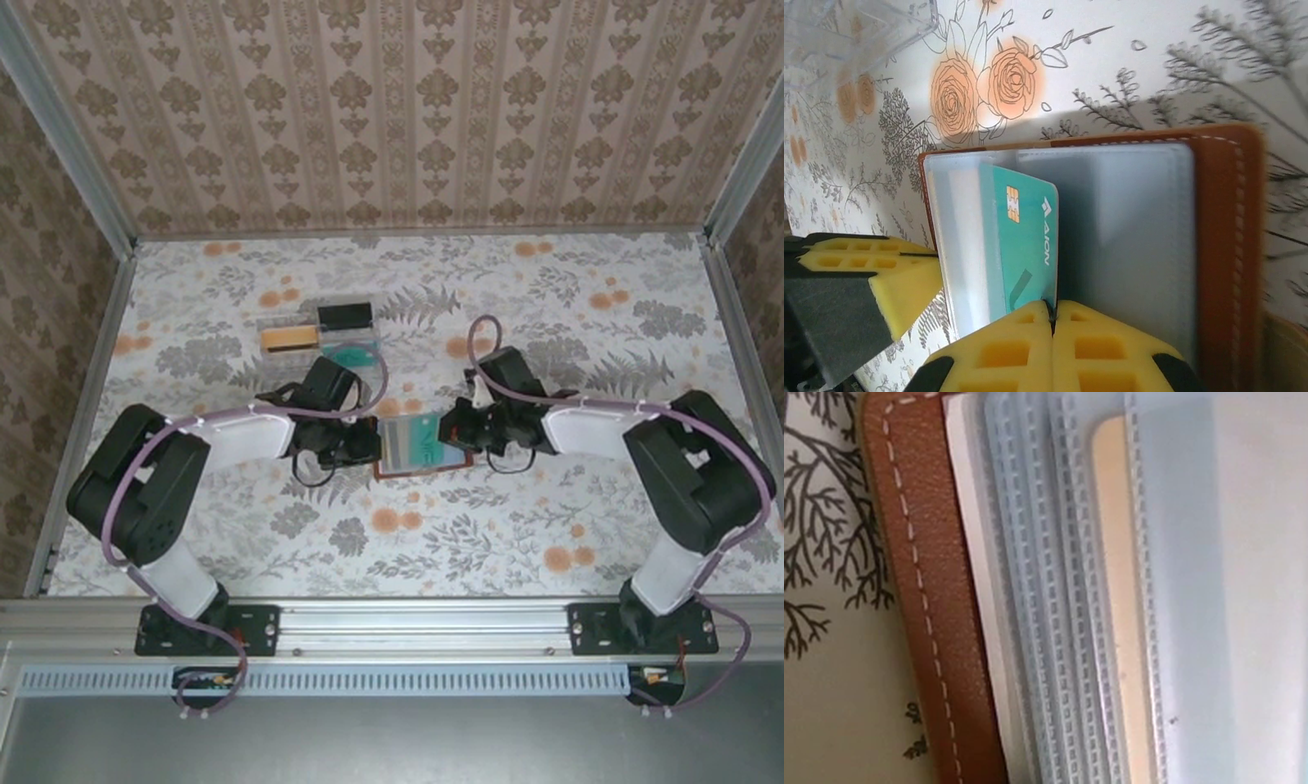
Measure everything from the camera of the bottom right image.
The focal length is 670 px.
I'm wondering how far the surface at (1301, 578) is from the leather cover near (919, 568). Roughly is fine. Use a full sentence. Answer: The direct distance between the leather cover near (919, 568) and the surface at (1301, 578) works out to 6 cm.
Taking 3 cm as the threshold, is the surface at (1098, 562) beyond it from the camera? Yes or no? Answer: yes
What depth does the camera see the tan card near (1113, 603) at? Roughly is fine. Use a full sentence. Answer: The distance from the camera to the tan card near (1113, 603) is 8 cm.
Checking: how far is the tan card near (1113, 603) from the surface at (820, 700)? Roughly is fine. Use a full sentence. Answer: Going straight from the tan card near (1113, 603) to the surface at (820, 700) covers 4 cm.
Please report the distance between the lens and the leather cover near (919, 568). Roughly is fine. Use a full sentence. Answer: Judging by eye, the leather cover near (919, 568) is 8 cm from the camera.
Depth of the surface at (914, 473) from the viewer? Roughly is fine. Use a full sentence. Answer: Looking through the camera, the surface at (914, 473) is about 7 cm away.
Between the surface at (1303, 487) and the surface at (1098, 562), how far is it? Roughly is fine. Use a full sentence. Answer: Taking depth into account, the surface at (1098, 562) and the surface at (1303, 487) are 4 cm apart.
